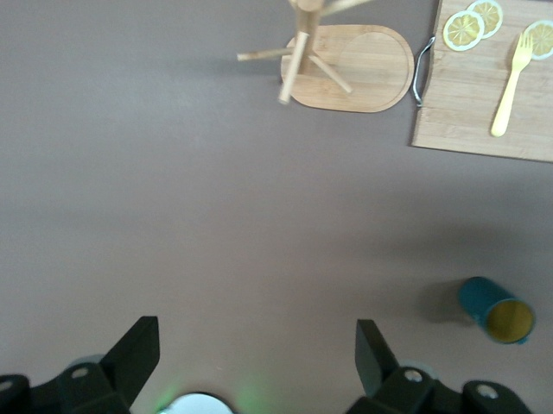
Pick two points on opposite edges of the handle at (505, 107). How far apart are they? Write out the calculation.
Real size: about 10.5 cm
Edges: (496, 136), (517, 72)
Apparent size = sqrt((517 - 496)^2 + (136 - 72)^2) = 67 px
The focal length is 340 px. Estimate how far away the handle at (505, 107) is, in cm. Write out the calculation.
Depth = focal length * real size / apparent size = 340 * 10.5 / 67 = 53.3 cm
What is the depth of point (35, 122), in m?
0.604
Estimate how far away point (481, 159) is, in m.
0.586
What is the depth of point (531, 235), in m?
0.611
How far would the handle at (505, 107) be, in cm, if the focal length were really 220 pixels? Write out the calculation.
Depth = focal length * real size / apparent size = 220 * 10.5 / 67 = 34.5 cm
